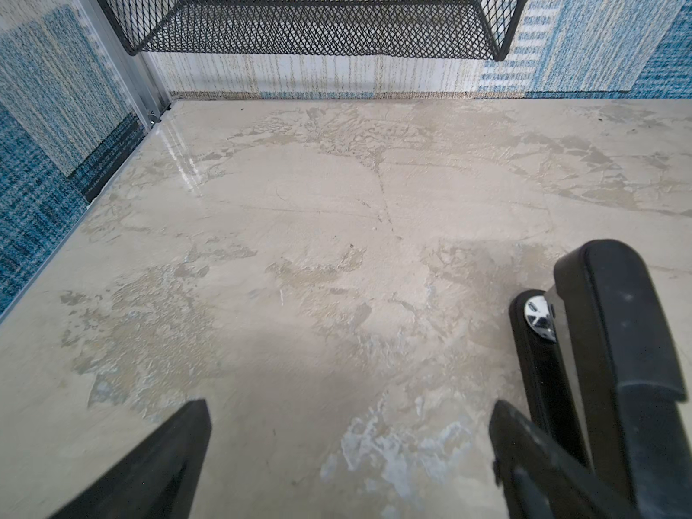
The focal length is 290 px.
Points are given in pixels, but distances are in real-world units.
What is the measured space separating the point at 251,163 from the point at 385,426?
0.25 meters

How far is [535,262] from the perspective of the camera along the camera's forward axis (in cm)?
21.2

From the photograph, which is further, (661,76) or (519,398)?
(661,76)

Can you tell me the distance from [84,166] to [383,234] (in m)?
0.34

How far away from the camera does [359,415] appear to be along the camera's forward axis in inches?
6.24

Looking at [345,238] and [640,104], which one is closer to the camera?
[345,238]

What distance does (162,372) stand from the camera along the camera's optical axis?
0.571 ft

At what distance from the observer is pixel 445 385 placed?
0.17 m

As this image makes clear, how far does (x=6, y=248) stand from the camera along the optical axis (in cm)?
25.4

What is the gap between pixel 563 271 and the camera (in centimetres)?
14.3

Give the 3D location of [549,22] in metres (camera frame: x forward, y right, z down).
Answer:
(0.326, 0.235, -0.255)

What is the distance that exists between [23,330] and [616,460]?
32.3 cm

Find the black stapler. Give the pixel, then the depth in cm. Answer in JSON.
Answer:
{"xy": [612, 341], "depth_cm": 11.5}

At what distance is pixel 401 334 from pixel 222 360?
109mm

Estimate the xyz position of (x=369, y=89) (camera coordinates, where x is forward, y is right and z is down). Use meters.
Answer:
(0.372, 0.030, -0.207)

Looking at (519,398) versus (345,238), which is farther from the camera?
(345,238)

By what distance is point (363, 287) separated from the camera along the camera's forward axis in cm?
20.3

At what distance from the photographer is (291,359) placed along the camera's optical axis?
0.18 metres
